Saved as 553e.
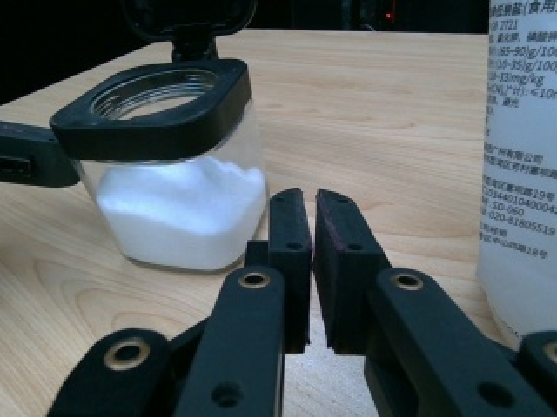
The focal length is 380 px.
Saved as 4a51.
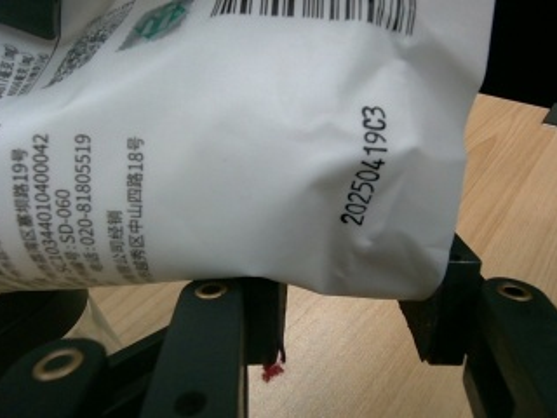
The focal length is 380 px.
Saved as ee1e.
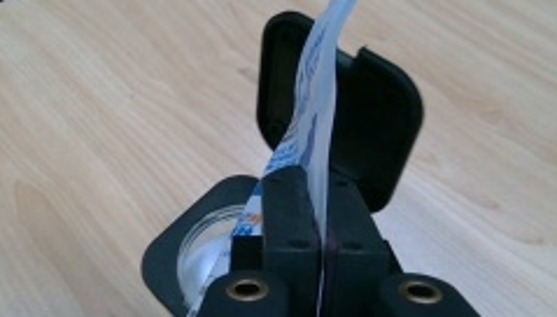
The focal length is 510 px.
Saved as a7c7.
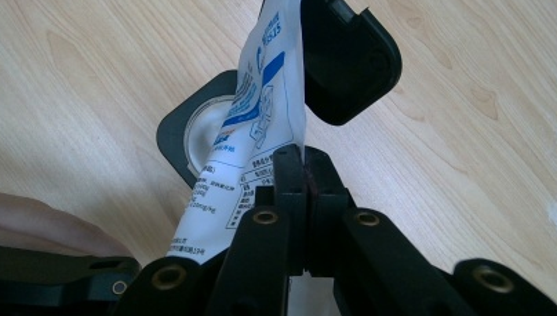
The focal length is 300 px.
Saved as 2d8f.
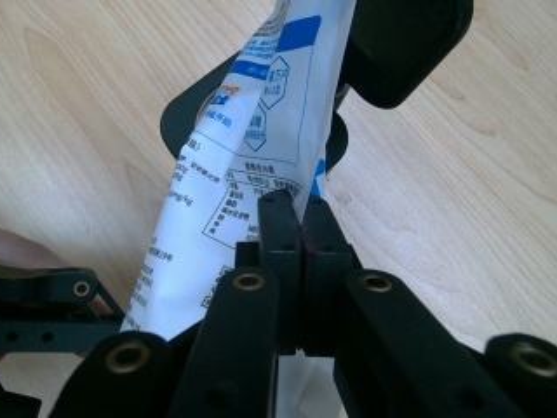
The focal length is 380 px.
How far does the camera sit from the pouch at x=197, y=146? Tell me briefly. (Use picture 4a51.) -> Maybe 0.064 m.
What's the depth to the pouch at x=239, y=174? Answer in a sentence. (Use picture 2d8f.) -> It's roughly 0.130 m from the lens.
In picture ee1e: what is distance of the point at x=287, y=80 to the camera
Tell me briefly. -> Estimated at 0.209 m.
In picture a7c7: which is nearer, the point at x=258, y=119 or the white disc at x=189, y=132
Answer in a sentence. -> Pretty sure it's the point at x=258, y=119.
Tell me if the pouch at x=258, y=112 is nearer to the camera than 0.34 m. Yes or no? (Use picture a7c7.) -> Yes
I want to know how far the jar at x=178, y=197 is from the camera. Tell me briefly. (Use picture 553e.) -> Approximately 0.162 m.
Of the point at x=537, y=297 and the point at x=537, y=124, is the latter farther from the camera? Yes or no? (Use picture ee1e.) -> Yes
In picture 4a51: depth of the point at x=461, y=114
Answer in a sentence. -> It's roughly 0.066 m from the lens.
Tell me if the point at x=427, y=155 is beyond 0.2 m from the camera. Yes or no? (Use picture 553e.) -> Yes
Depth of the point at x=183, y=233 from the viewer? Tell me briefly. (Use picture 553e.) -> Roughly 0.174 m.
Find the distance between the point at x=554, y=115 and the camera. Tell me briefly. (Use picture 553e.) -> Around 0.092 m.
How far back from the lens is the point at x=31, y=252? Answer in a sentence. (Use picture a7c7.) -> It's roughly 0.109 m from the lens.
